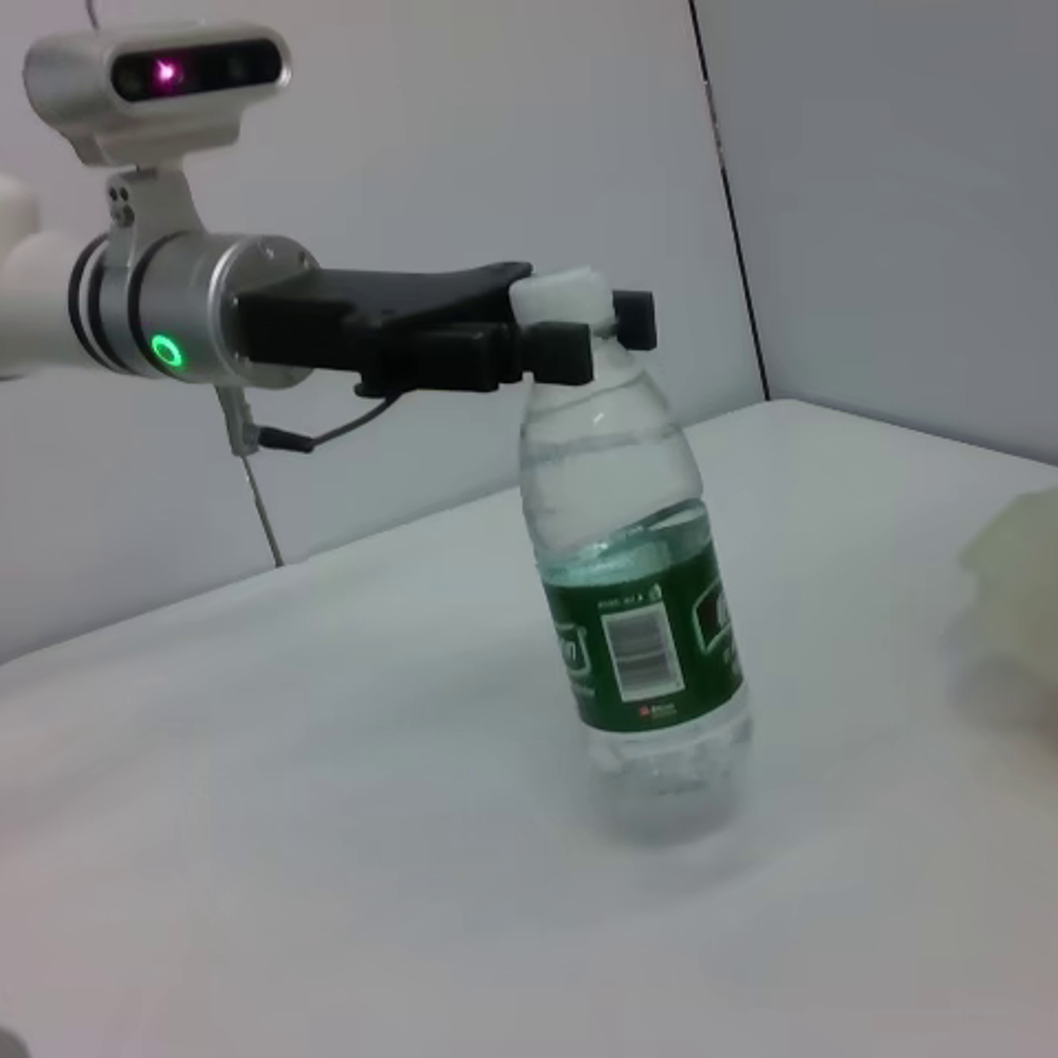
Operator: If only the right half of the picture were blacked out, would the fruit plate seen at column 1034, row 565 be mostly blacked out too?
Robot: yes
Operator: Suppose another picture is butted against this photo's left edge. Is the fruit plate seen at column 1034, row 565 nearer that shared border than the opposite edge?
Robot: no
